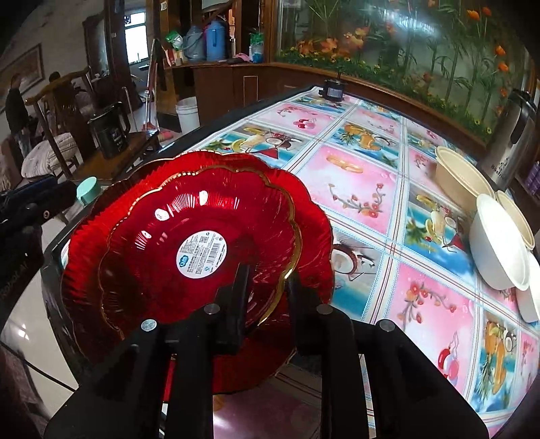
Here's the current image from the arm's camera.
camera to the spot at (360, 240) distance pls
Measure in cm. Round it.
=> 18 cm
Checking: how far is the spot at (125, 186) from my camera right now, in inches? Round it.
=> 7 in
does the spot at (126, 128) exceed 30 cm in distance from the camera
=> yes
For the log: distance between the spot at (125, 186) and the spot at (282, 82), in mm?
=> 1386 mm
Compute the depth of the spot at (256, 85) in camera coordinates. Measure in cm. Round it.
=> 124 cm
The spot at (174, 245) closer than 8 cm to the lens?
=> no
